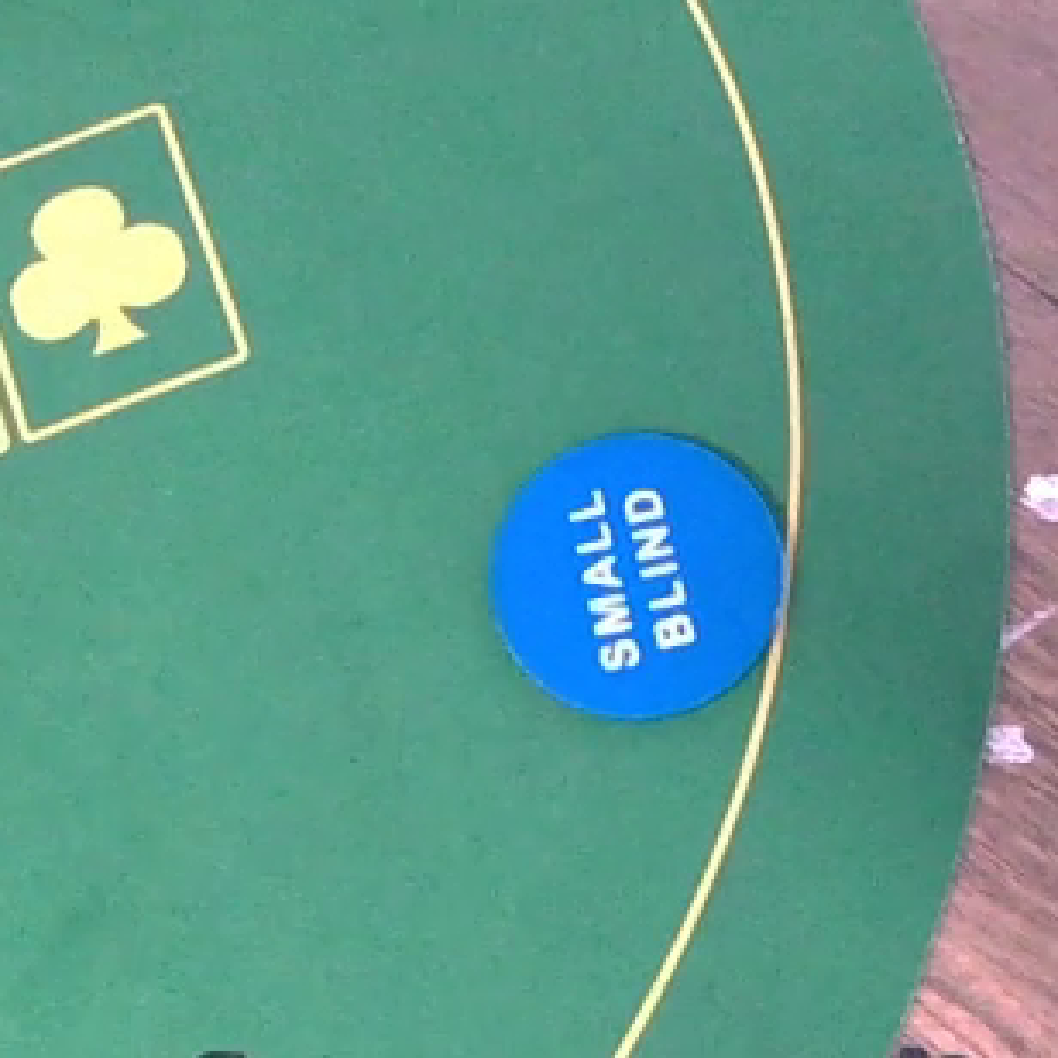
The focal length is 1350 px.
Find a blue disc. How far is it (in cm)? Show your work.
Location: (644, 547)
Edges: (492, 577), (784, 577)
Size in pixels = 784 - 492 = 292 px
Physical size ≈ 4.9 cm
Distance = focal length * physical size / size in pixels = 1350 * 4.9 / 292 = 22.7 cm
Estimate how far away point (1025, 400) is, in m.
0.23
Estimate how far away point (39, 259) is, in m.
0.24
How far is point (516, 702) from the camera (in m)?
0.22
